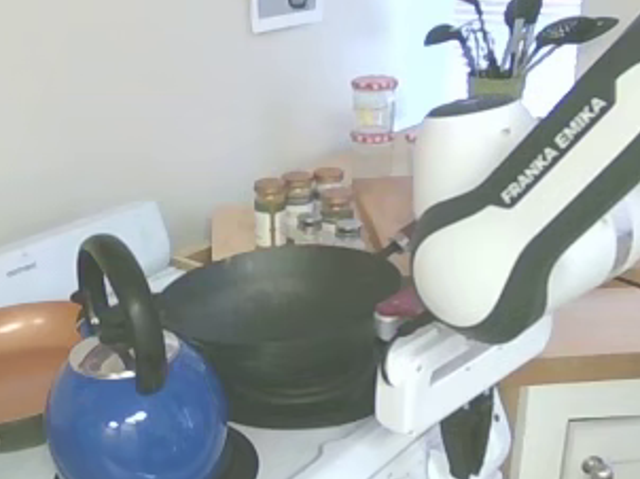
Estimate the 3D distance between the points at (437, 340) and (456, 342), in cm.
2.2
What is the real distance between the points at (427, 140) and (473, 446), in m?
0.290
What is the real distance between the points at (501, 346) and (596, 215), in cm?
27.5
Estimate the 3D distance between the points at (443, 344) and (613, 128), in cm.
26.6
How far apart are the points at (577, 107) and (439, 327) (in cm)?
26.8
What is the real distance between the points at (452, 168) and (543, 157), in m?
0.149
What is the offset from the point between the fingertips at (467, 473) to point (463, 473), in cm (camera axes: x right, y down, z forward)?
-0.8, -0.3, -1.3
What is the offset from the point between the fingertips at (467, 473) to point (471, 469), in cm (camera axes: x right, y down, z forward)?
-0.2, -0.8, -1.8
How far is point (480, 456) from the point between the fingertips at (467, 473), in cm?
2.5
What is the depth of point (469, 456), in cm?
74.2
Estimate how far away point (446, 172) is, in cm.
61.6
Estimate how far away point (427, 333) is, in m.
0.667
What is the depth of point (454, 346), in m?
0.670
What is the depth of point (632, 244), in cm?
55.3
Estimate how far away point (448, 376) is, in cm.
67.6
